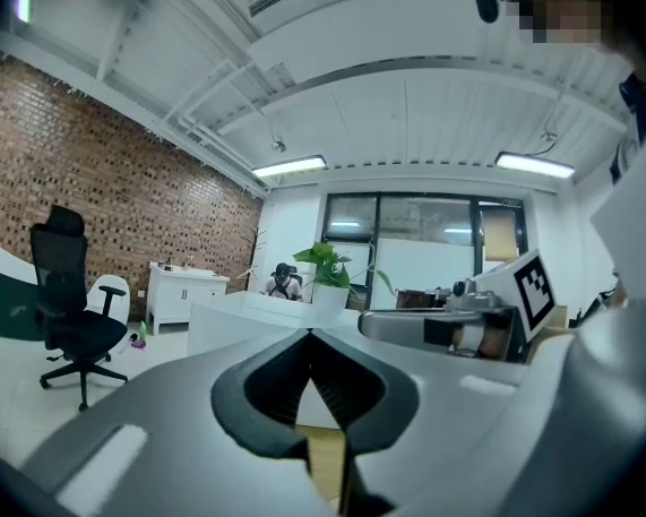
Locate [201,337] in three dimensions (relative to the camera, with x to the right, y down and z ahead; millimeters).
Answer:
(-283, 192, 332)

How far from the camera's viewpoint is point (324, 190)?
118.27 inches

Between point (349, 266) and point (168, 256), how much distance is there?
275.3cm

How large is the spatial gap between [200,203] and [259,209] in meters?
1.330

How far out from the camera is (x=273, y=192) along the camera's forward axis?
3365mm

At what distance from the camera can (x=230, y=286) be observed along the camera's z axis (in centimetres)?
278.5

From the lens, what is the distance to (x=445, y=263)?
2.369 metres

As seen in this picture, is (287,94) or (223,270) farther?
(223,270)

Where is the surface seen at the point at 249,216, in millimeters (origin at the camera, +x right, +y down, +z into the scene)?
(-1459, -828, 3149)

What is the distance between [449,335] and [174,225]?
280.3cm

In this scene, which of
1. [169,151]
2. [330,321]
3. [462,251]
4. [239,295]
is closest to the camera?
[330,321]

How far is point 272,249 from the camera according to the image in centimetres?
311.9

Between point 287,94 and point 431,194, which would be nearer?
point 287,94

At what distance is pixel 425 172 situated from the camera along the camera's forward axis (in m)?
2.201

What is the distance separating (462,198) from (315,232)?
8.425ft

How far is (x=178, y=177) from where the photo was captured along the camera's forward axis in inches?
69.52

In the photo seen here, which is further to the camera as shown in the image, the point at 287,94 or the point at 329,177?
the point at 329,177

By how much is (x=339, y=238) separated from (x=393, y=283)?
45.93 inches

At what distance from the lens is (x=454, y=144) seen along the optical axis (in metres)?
1.661

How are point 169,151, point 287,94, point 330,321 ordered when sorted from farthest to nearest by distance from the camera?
point 169,151
point 287,94
point 330,321

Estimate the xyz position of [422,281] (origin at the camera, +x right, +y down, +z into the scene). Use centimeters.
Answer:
(154.1, 36.1, 246.0)

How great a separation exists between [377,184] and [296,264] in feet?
6.329

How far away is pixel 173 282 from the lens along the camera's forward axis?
160.6 cm
